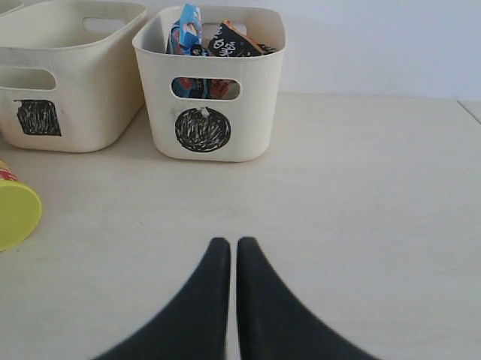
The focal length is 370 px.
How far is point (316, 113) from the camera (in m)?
0.600
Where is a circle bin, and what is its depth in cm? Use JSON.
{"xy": [239, 123], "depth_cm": 43.6}
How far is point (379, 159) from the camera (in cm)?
49.4
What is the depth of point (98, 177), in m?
0.450
